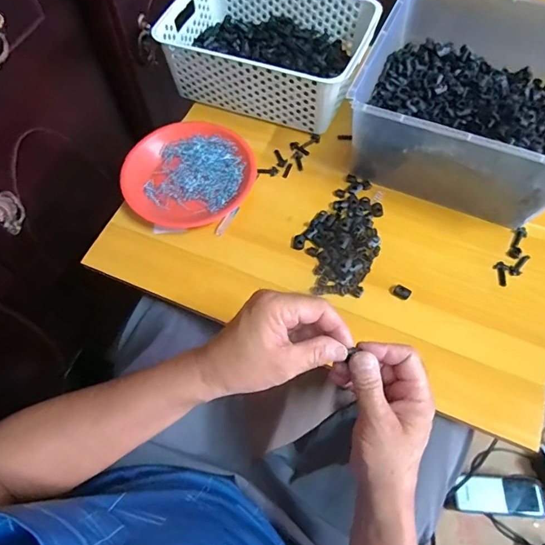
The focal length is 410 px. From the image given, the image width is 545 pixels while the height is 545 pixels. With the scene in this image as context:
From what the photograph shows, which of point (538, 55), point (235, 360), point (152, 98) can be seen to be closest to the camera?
point (235, 360)

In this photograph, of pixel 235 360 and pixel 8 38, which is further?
pixel 8 38

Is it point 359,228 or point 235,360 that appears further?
point 359,228

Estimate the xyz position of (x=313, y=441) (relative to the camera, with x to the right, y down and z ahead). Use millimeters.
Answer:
(56, 239, 577)

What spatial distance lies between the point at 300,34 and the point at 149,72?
10.34 inches

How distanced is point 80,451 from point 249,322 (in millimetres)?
182

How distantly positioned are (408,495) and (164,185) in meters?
0.496

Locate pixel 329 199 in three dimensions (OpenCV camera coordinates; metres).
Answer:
(0.082, -0.106, 0.603)

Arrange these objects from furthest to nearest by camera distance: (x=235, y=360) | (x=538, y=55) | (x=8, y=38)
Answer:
(x=538, y=55)
(x=8, y=38)
(x=235, y=360)

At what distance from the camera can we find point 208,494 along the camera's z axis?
0.405 metres

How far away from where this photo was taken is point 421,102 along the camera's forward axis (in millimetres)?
592

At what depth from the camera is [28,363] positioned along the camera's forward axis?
2.313 ft

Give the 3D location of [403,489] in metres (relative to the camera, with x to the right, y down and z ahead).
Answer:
(0.102, 0.171, 0.325)

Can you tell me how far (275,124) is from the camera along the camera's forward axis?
665 mm

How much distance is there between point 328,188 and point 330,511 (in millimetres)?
424

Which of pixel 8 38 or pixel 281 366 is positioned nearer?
pixel 281 366

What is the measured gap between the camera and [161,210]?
59.2 cm

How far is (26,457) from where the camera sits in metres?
0.323

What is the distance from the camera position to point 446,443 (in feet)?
1.613

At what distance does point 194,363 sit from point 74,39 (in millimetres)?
508

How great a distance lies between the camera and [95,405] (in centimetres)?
34.5

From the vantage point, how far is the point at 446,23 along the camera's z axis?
0.630m

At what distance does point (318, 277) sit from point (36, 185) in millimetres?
434
